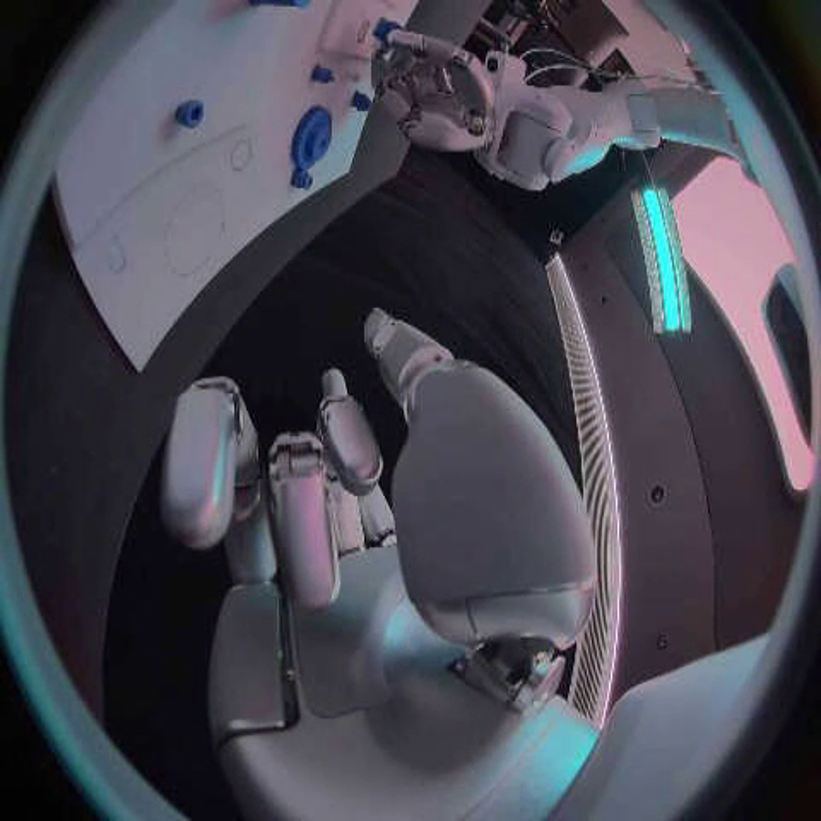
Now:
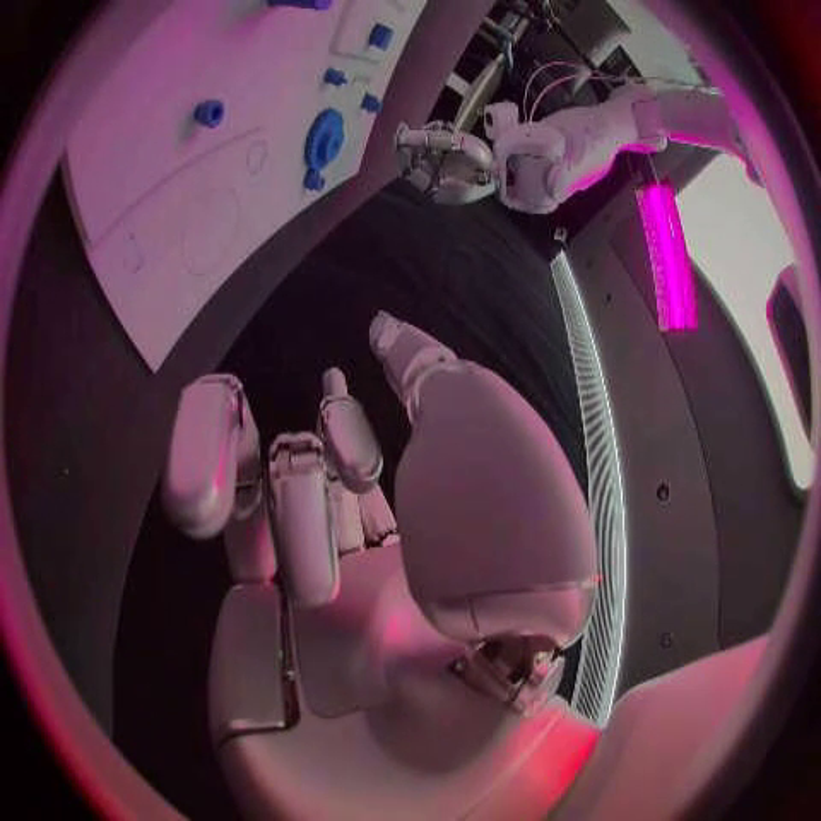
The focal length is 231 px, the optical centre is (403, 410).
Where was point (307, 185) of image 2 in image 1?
[294, 184]
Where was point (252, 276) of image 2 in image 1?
[239, 275]
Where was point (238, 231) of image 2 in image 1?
[223, 230]
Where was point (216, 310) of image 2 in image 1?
[202, 309]
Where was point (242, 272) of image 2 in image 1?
[228, 272]
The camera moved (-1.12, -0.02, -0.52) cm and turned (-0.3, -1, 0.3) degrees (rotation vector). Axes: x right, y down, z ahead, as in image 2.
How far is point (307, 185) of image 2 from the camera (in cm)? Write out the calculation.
Same point in image 1: (294, 184)
Lens distortion: too large to triangulate
Depth ≈ 20.6 cm
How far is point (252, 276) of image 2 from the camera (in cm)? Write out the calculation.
Same point in image 1: (239, 275)
Lens distortion: too large to triangulate
Depth ≈ 22.5 cm
